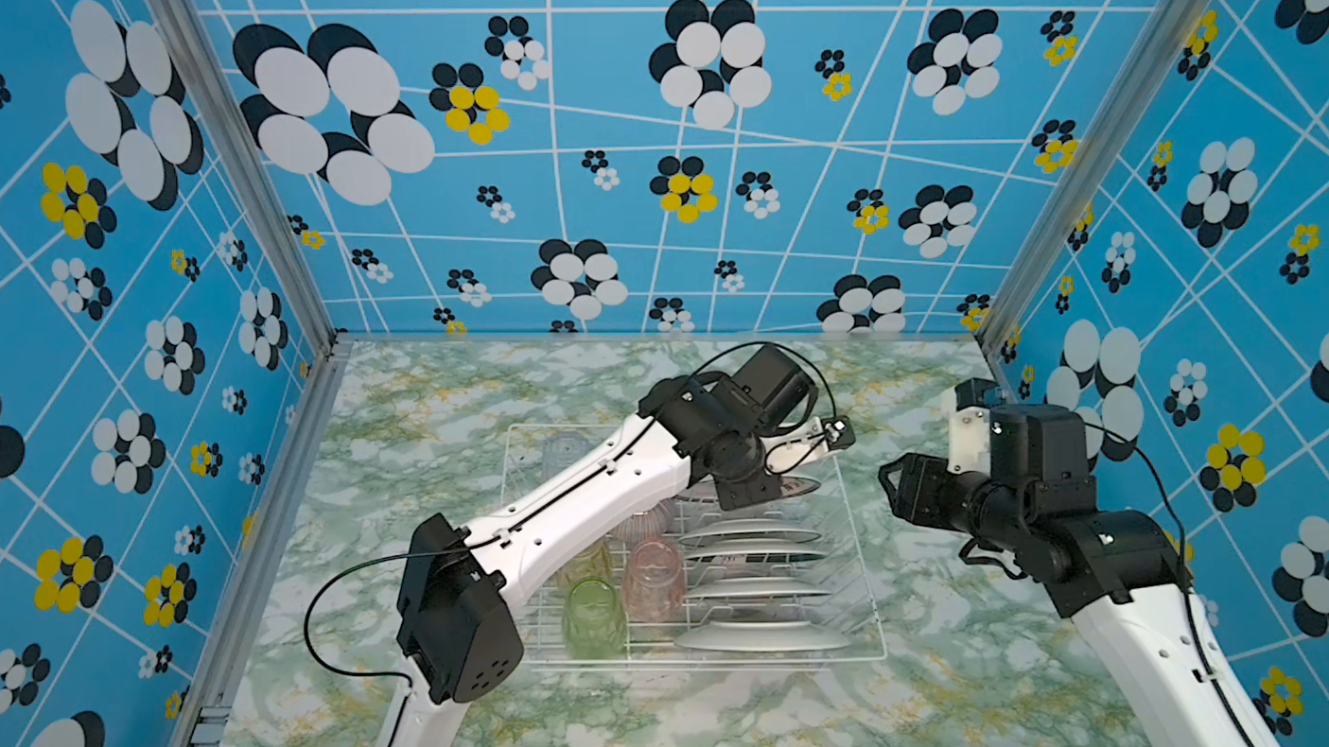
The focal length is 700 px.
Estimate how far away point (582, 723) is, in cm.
82.7
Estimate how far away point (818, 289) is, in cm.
120.3
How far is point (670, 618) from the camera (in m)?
0.877
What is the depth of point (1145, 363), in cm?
91.7
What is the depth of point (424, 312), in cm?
122.6
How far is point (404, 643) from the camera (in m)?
0.547
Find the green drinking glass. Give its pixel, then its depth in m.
(591, 633), 0.795 m
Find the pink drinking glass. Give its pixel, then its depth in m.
(646, 585), 0.822 m
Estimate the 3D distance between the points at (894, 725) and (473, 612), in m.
0.608
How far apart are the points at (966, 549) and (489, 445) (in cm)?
69.6
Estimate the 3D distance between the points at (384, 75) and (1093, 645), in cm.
97.2
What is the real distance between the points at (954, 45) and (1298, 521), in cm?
65.2
